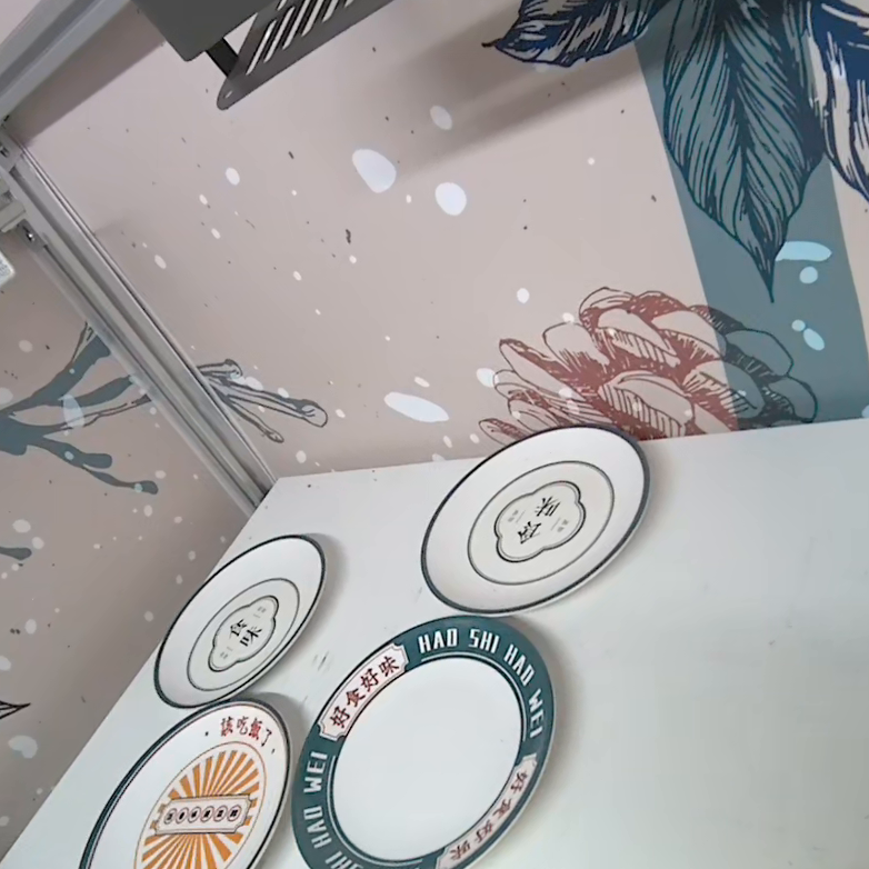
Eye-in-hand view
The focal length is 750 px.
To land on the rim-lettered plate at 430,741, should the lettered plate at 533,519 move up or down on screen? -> down
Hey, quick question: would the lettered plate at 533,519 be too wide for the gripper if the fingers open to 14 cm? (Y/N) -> Y
